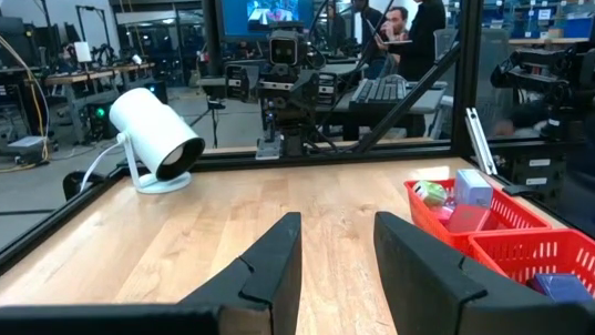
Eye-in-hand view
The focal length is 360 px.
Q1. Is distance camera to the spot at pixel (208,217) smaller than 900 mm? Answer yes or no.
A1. Yes.

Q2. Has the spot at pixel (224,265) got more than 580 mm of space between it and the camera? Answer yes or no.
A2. No.

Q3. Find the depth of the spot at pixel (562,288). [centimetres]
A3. 30.7 cm or so.

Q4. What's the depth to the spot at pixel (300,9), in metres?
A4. About 1.444 m from the camera.

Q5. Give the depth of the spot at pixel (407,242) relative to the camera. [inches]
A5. I'd estimate 3.2 in.

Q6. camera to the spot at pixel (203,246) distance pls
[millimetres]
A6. Depth: 477 mm.

